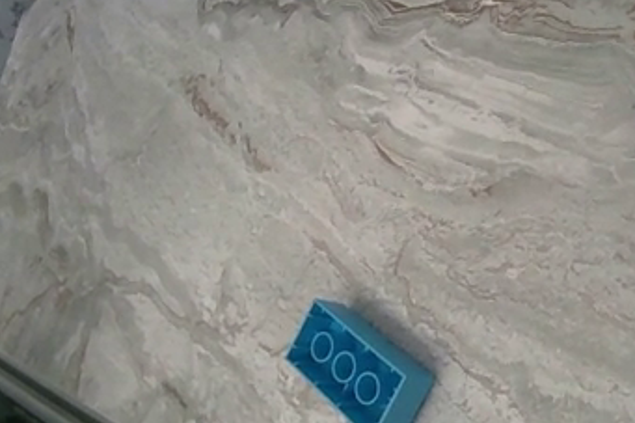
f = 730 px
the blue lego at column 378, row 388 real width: 1.4 inches.
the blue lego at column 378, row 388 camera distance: 11.6 inches.
